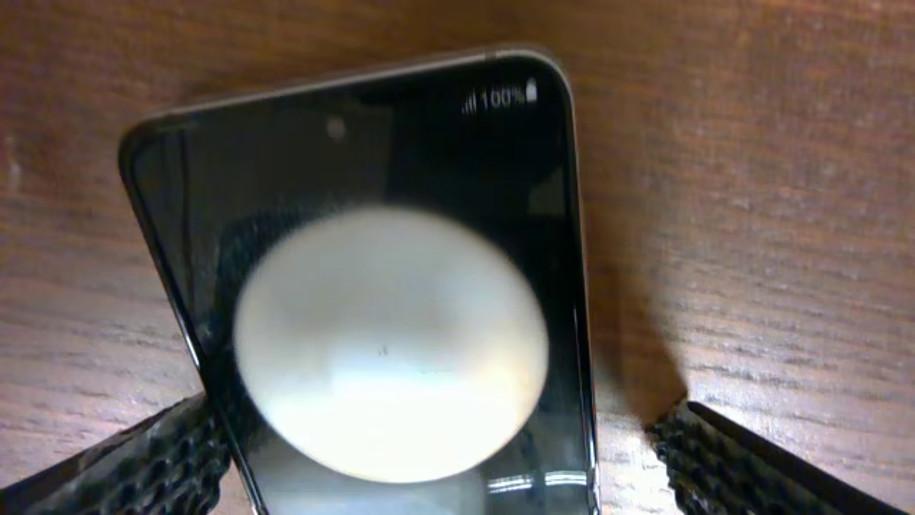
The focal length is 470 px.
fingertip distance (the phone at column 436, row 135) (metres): 0.058
